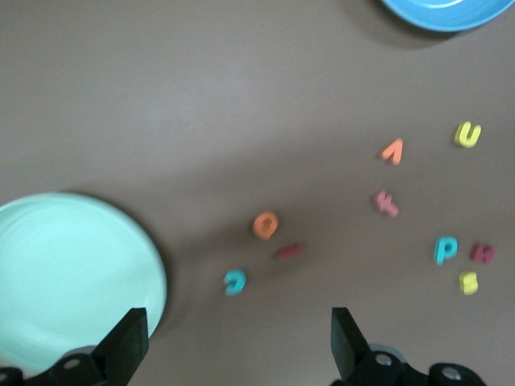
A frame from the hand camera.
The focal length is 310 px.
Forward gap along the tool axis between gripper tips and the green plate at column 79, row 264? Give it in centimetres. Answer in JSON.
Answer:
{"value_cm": 16.1}
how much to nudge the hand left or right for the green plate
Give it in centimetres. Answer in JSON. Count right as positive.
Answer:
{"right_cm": -18.1}
